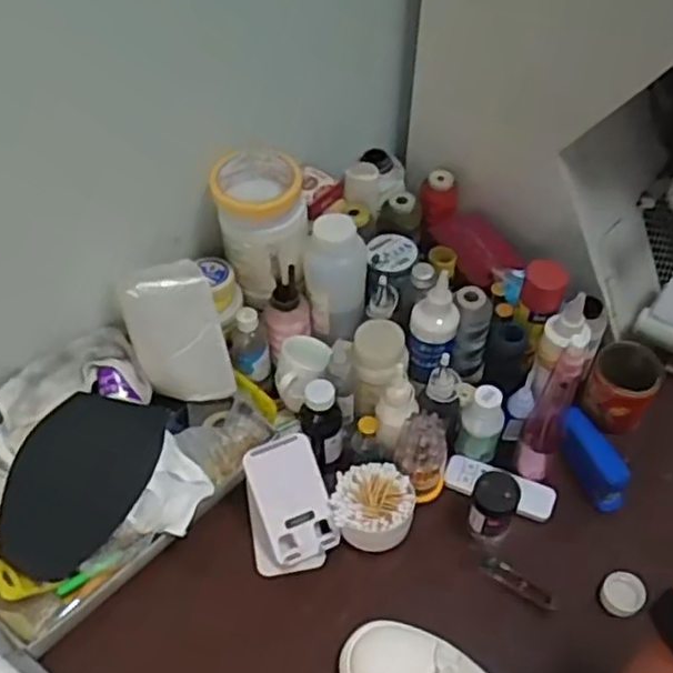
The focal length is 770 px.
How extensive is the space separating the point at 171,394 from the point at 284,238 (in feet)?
0.704

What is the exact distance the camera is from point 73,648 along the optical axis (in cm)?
72.0

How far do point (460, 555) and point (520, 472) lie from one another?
0.388 feet

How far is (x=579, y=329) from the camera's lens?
0.793 m

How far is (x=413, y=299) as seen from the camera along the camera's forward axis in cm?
87.0

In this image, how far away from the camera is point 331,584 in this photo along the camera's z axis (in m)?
0.769

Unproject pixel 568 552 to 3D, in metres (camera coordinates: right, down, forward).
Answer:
(0.244, 0.228, 0.789)

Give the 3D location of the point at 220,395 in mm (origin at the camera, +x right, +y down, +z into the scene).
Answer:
(-129, 67, 860)

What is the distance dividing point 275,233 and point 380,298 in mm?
138

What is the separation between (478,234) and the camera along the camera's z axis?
1022 mm

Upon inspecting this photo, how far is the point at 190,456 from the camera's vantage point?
2.666ft

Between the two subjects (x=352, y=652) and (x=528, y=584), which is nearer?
(x=352, y=652)

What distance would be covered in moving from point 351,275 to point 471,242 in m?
0.217

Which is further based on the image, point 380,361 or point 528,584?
point 380,361

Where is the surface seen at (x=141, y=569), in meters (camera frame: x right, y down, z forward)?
(-0.195, 0.233, 0.766)

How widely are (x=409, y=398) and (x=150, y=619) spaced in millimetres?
337

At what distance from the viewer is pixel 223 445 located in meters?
0.815

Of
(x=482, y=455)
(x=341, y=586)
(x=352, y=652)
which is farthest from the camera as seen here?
(x=482, y=455)

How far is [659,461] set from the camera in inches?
33.56

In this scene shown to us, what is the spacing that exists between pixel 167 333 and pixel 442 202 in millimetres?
478

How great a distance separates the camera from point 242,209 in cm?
84.8

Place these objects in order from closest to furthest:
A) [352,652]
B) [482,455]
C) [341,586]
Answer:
[352,652]
[341,586]
[482,455]
